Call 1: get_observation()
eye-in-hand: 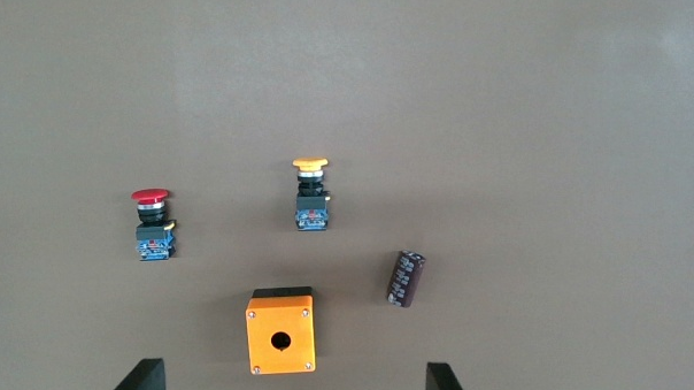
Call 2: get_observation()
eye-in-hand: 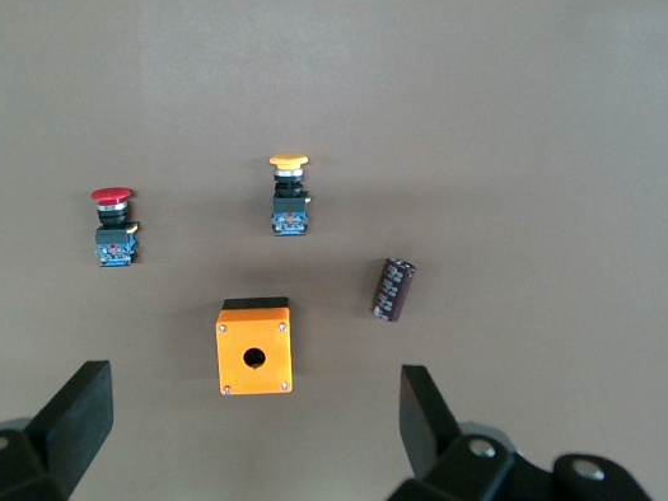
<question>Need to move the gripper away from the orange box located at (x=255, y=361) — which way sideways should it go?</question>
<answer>Right</answer>
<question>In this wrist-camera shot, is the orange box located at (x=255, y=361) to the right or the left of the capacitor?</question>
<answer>Left</answer>
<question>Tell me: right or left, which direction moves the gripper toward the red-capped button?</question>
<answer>Left</answer>
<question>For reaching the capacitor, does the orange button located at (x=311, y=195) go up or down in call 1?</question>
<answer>Down</answer>
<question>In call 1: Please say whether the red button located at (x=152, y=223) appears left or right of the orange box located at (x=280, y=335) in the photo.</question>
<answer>Left</answer>
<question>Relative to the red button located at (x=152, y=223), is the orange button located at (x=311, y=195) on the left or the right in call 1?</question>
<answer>Right</answer>
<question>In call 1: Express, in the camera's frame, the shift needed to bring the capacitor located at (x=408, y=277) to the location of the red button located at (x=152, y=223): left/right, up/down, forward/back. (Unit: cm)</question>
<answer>Left: 28.9 centimeters, up: 6.2 centimeters, back: 1.4 centimeters</answer>
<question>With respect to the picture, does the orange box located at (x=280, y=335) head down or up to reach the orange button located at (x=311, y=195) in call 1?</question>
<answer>Up</answer>
